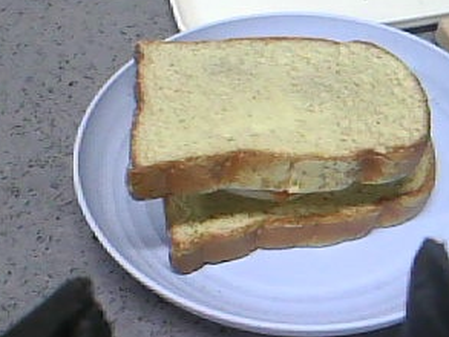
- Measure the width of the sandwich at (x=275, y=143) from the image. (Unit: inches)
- 5.5in
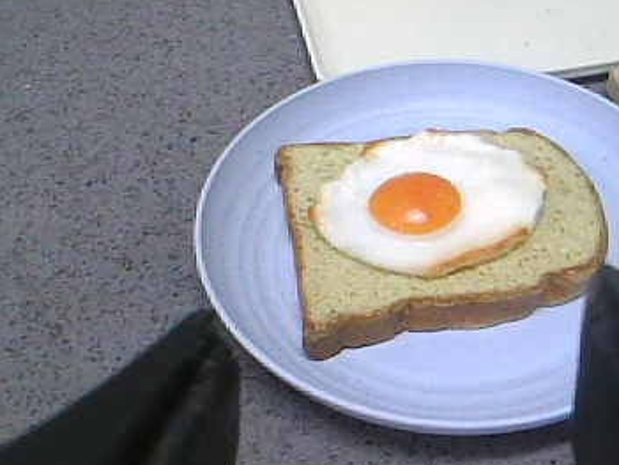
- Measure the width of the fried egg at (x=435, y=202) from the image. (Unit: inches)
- 4.0in
